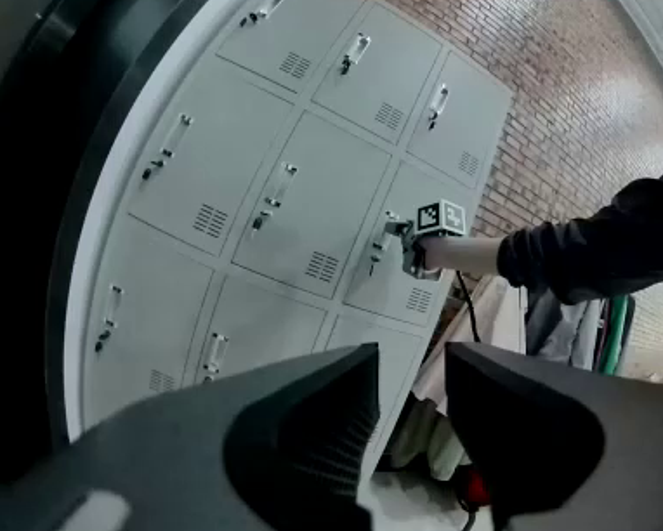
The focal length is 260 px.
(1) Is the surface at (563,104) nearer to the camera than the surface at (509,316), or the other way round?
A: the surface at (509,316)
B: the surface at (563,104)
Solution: A
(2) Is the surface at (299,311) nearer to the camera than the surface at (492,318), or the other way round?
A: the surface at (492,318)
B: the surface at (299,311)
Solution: B
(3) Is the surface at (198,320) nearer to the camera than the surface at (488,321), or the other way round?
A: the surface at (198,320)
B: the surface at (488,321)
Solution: A
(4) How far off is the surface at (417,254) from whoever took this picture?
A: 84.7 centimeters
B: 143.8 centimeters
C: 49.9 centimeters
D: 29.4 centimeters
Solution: C
